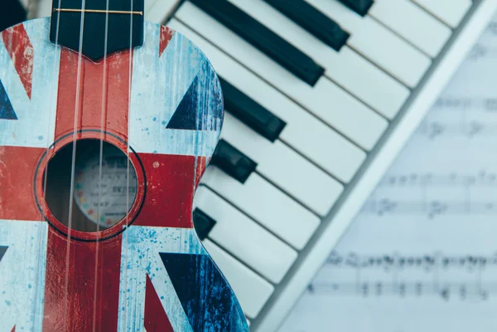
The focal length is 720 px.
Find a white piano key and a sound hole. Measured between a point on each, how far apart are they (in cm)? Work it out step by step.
White piano key: pixel (286, 110), depth ≈ 41.7 cm
Sound hole: pixel (90, 186), depth ≈ 39.9 cm
Difference in the image plane ≈ 11.8 cm
Depth difference = 41.7 - 39.9 = 1.8 cm
Total distance = √(difference in the image plane² + depth difference²) = √(11.8² + 1.8²) = 11.9 cm
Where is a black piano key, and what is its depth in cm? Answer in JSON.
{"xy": [251, 112], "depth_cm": 40.7}
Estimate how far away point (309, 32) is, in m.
0.419
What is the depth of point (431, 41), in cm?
42.3
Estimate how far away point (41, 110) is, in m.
0.357
